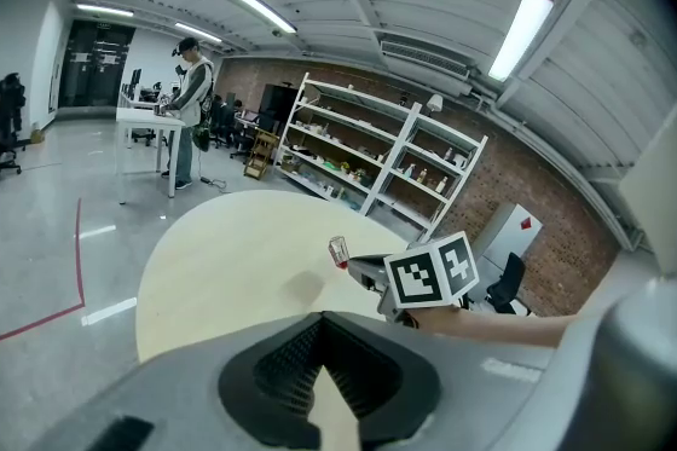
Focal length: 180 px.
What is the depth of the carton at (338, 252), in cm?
35.5
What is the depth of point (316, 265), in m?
0.454
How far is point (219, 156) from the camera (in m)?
3.197
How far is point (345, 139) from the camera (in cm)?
316.1
